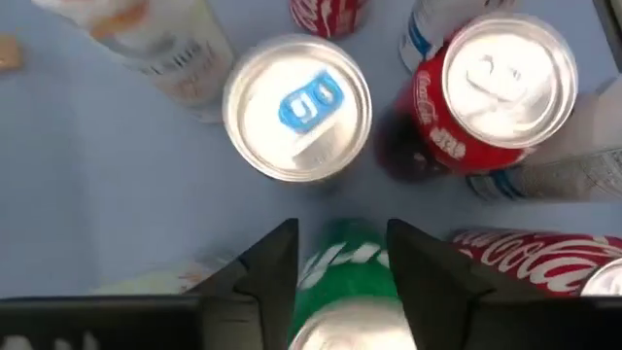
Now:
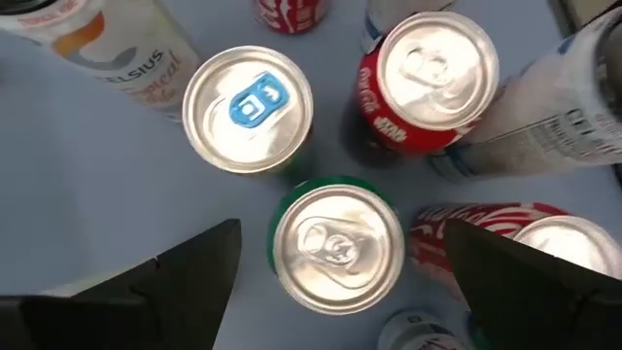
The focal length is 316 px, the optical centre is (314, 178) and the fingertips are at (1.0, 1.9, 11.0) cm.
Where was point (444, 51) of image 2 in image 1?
[516, 60]
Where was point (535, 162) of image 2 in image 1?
[606, 190]
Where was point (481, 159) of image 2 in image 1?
[534, 183]
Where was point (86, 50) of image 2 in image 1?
[123, 35]
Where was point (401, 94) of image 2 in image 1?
[464, 106]
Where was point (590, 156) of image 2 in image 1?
out of view
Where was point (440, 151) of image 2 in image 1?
[489, 170]
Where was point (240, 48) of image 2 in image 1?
[296, 43]
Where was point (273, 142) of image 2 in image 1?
[324, 150]
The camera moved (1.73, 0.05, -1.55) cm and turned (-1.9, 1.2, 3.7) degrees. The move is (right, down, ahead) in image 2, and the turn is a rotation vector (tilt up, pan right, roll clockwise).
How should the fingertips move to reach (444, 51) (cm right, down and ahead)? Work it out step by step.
Same point in image 1: (516, 60)
Lens distortion: small
Corrected for the turn = (516, 60) rotated by (1.9, -1.2, -3.7) degrees = (501, 37)
Parallax in x = 501 - 444 = 57 px
Pixels from centre = 501 - 314 = 187 px
Depth = (focal length · move right - pixels from centre · move ahead) / parallax = (316 · 1.73 - 187 · (-1.55)) / 57 = (546.68 - (-289.85)) / 57 = 836.53 / 57 = 14.7 cm
Right of the camera = (x - centre x) · depth / focal length = (444 - 314) · 14.7 / 316 = 6.0 cm
Down from the camera = (y - centre y) · depth / focal length = (51 - 178) · 14.7 / 316 = -5.9 cm
Offset = (right, down, depth) - fingertips = (6.0, -5.9, 14.7) - (1.0, 1.9, 11.0) = (5.0, -7.8, 3.7) cm
Between the fingers? no
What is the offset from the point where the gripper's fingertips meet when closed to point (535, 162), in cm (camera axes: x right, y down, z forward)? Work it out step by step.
Same point in image 1: (606, 190)
Lens distortion: small
Corrected for the turn = (606, 190) rotated by (1.9, -1.2, -3.7) degrees = (594, 161)
Parallax in x = 594 - 535 = 59 px
Pixels from centre = 594 - 314 = 280 px
Depth = (focal length · move right - pixels from centre · move ahead) / parallax = (316 · 1.73 - 280 · (-1.55)) / 59 = (546.68 - (-434)) / 59 = 980.68 / 59 = 16.6 cm
Right of the camera ≈ 11.8 cm
Down from the camera ≈ -0.8 cm
Offset = (right, down, depth) - fingertips = (11.8, -0.8, 16.6) - (1.0, 1.9, 11.0) = (10.8, -2.7, 5.6) cm
Between the fingers? no
